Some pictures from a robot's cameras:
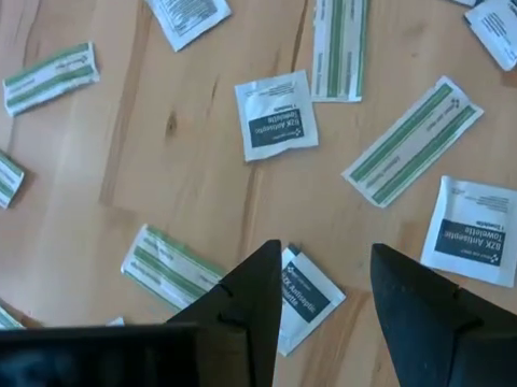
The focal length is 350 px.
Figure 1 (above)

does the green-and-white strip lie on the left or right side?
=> Right
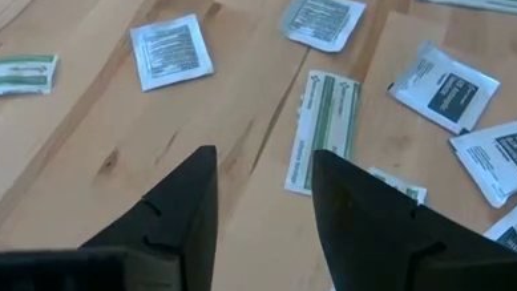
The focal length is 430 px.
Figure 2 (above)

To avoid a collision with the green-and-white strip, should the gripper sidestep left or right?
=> Right
